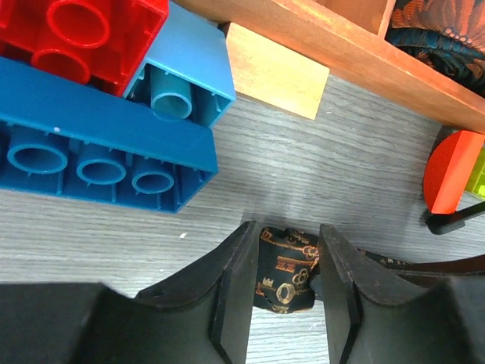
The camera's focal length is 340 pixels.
A list of the two items meant to run from right to left was accidentally written left to right. Which item heads that mistaken list, the orange block at pixel (452, 160) or the red block at pixel (84, 39)?
1) the orange block
2) the red block
Answer:
2
Turned a quarter turn clockwise, would the red block at pixel (84, 39) sit above the orange block at pixel (452, 160) in the picture?
1) no
2) yes
Answer:
2
